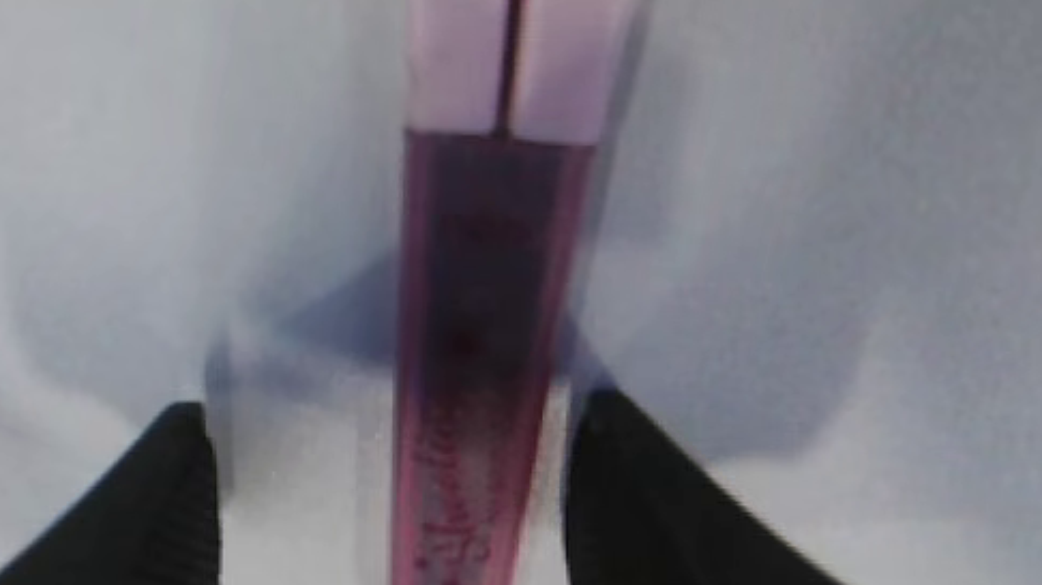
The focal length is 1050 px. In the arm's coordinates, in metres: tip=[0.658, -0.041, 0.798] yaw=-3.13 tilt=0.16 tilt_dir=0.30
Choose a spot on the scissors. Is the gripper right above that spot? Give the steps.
Scissors: pixel (496, 271)
Going straight down, the gripper lands at: (386, 429)
Offset right in the picture ≈ 0.011 m
Offset up in the picture ≈ 0.024 m
Picture right, in the arm's axes = (cos(yaw), sin(yaw)) = (cos(-3.13), sin(-3.13)) = (-1.000, -0.012)
Picture up, in the arm's axes = (-sin(yaw), cos(yaw)) = (0.012, -1.000)
Move = offset right · picture right + offset up · picture up = 0.011 · (-1.000, -0.012) + 0.024 · (0.012, -1.000) = (-0.011, -0.024) m
Target = tip + move = (0.658, -0.041) + (-0.011, -0.024) = (0.647, -0.065) m
Length of the move = √((-0.011)² + (-0.024)²) = 0.026 m
Lined up (within 0.02 m)? 0.026 ≥ 0.02, so no
